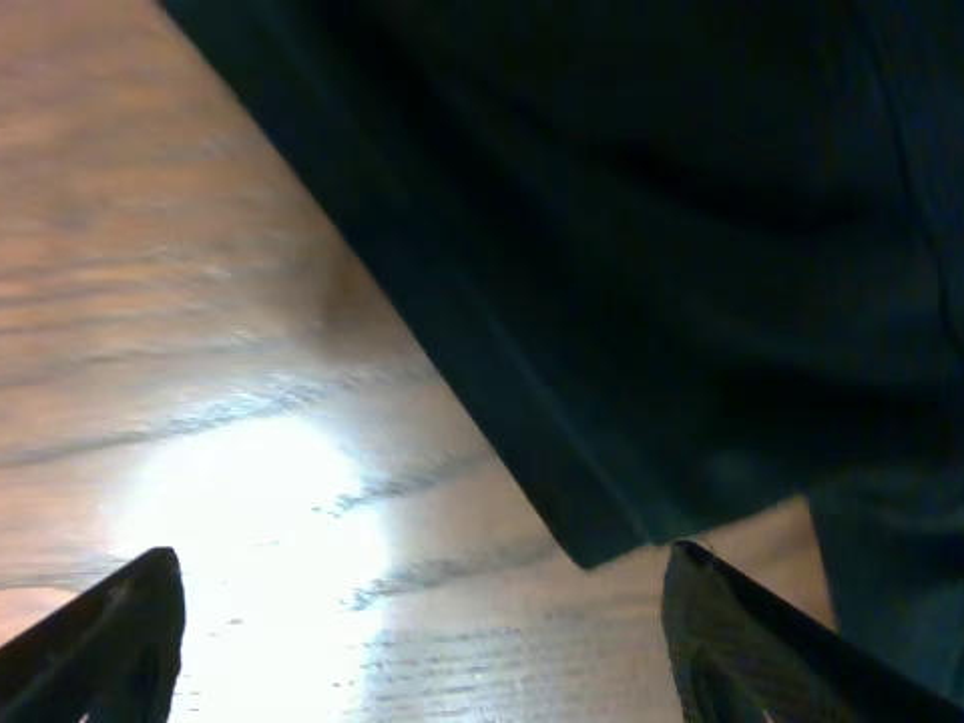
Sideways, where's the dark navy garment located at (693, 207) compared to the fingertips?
right 54mm
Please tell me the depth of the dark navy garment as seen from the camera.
127mm
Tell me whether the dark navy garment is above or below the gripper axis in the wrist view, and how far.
up 45mm
